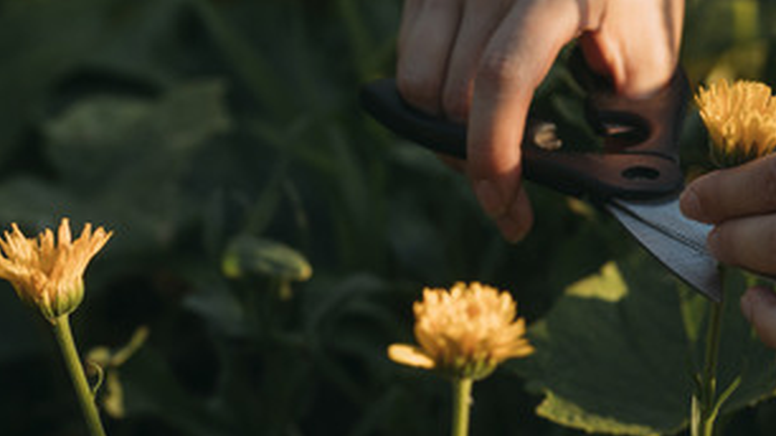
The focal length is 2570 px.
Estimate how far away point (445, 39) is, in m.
1.035
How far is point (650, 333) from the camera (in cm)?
109.1
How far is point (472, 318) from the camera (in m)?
0.765
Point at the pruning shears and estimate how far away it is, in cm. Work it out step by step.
Location: (599, 171)
Endpoints: (374, 79), (706, 226)
Span in pixels = sqrt((706 - 374)**2 + (226 - 79)**2) = 363 px
Actual span ~ 13.9 cm
Depth = focal length * actual span / span in pixels = 2570 * 13.9 / 363 = 98.4 cm
